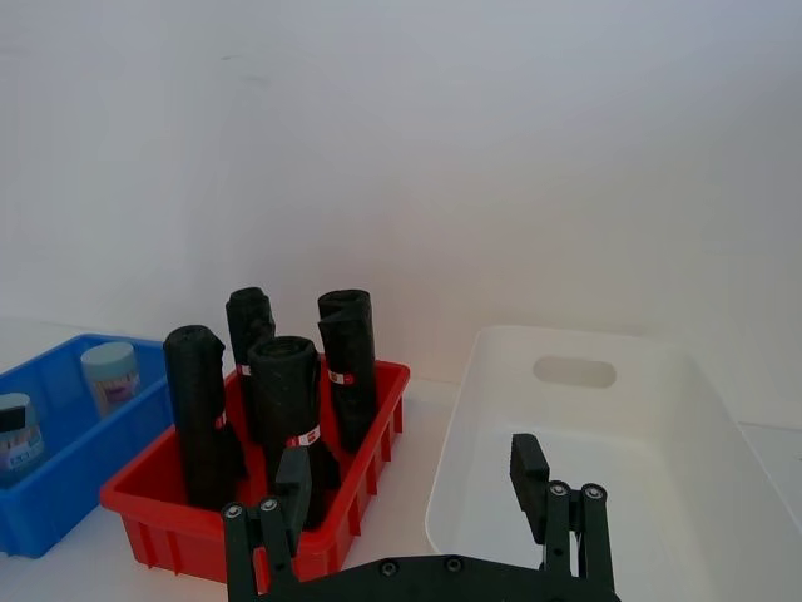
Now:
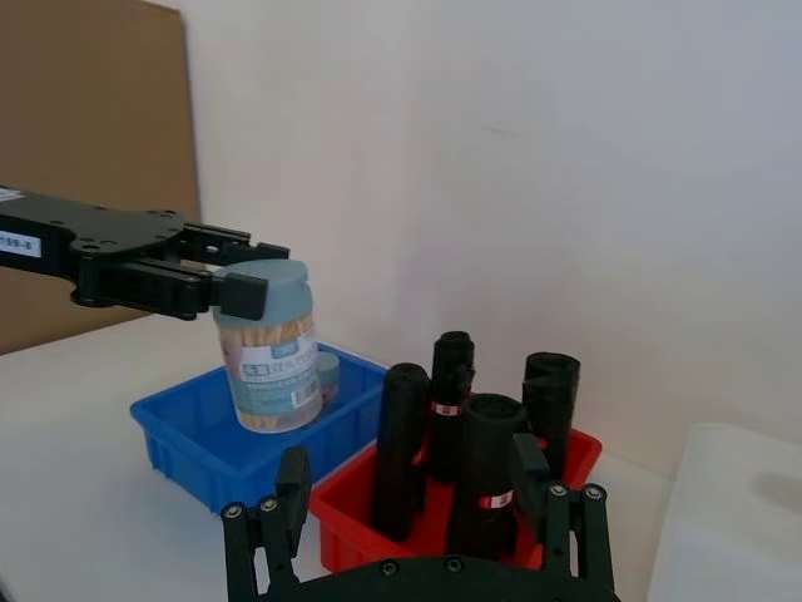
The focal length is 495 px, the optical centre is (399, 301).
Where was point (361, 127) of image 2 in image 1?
[113, 88]
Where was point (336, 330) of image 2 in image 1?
[136, 320]
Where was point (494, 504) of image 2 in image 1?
[302, 444]
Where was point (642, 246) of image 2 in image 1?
[414, 179]
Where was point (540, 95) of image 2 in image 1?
[295, 39]
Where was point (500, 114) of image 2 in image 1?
[260, 62]
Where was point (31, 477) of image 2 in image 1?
out of view
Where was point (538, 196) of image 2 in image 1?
[313, 143]
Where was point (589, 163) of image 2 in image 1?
[354, 104]
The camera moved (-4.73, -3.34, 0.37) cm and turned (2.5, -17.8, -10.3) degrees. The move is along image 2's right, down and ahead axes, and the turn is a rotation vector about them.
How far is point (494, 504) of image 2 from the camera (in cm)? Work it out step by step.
Same point in image 1: (302, 444)
Lens distortion: small
With the camera's turn undone = (302, 444) rotated by (-2.5, 17.8, 10.3) degrees = (430, 459)
Parallax in x = 430 − 494 = -64 px
Pixels from centre = 430 − 399 = 31 px
Depth = (focal length × move right − pixels from centre × move ahead) ÷ parallax = (495 × (-4.73) − 31 × 0.37) ÷ (-64) = (-2341.35 − 11.47) ÷ (-64) = -2352.82 ÷ (-64) = 36.8 cm
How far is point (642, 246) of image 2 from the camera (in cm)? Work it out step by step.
Same point in image 1: (414, 179)
Lens distortion: small
With the camera's turn undone = (414, 179) rotated by (-2.5, 17.8, 10.3) degrees = (594, 214)
Parallax in x = 594 − 642 = -48 px
Pixels from centre = 594 − 399 = 195 px
Depth = (focal length × move right − pixels from centre × move ahead) ÷ parallax = (495 × (-4.73) − 195 × 0.37) ÷ (-48) = (-2341.35 − 72.15) ÷ (-48) = -2413.5 ÷ (-48) = 50.3 cm
